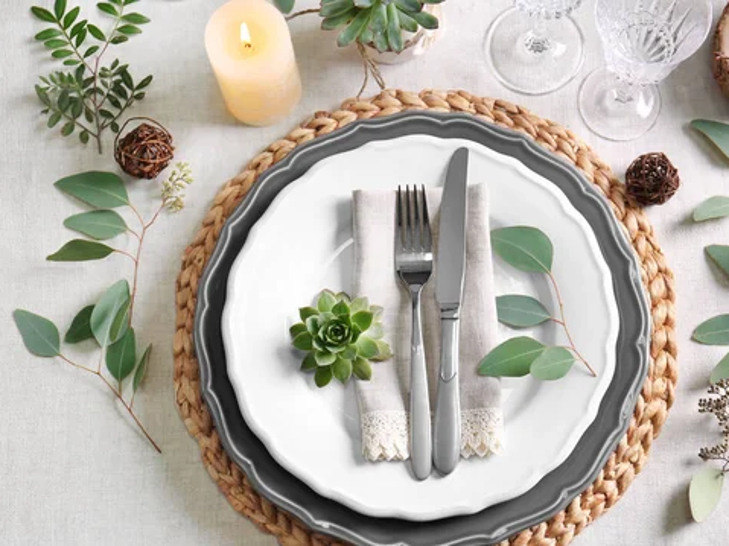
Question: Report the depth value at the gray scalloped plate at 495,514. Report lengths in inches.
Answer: Approximately 33.5in.

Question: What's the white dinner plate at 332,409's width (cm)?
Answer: 27.3cm or so.

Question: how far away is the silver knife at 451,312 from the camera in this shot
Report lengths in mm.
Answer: Somewhere near 864mm.

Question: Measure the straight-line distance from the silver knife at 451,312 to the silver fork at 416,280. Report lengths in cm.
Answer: I'd say 3.8cm.

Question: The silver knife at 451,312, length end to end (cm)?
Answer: I make the silver knife at 451,312 about 22.7cm.

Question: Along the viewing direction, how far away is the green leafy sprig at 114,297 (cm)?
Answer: 93.0cm or so.

